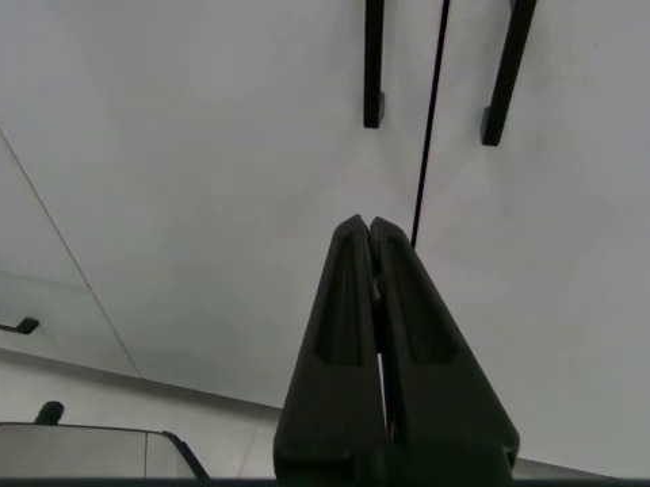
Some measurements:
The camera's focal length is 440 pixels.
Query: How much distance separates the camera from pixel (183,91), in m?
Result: It's roughly 0.326 m from the lens.
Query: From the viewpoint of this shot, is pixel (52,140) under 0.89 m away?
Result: yep
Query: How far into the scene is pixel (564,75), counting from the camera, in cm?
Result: 25.3 cm.
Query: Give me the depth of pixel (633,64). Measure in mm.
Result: About 240 mm.
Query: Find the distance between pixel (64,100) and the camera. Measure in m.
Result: Around 0.362 m.
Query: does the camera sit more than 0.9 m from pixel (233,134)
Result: nope
